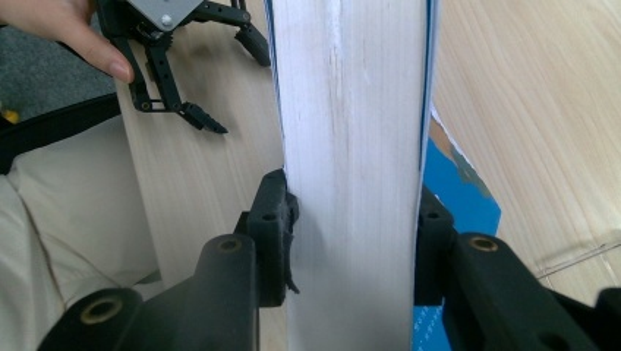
Measured from the camera, the page block at (352, 146) is 80 millimetres away.
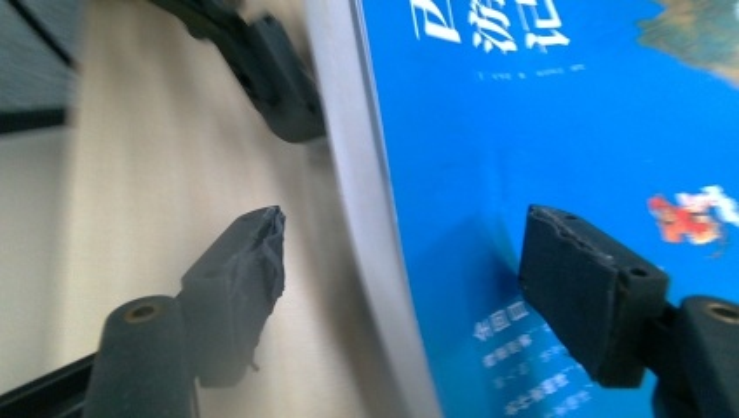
Measured from the camera, the blue cover at (523, 131) is 157 millimetres away.
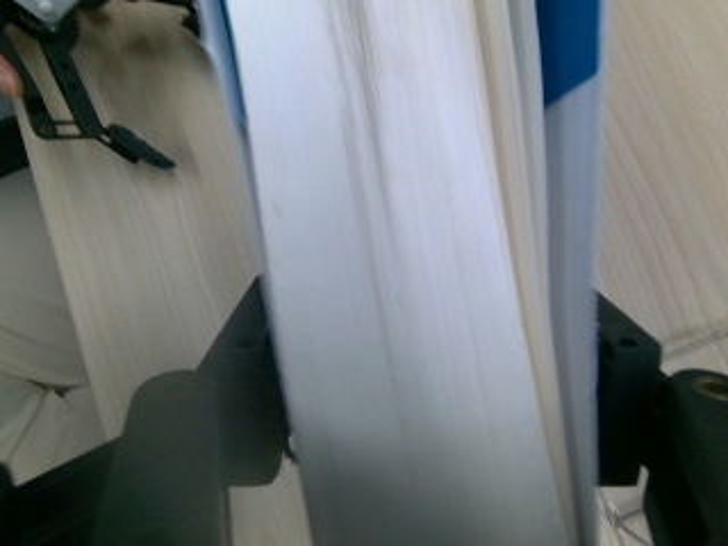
Measured from the camera, pixel (185, 178) is 317 millimetres away.
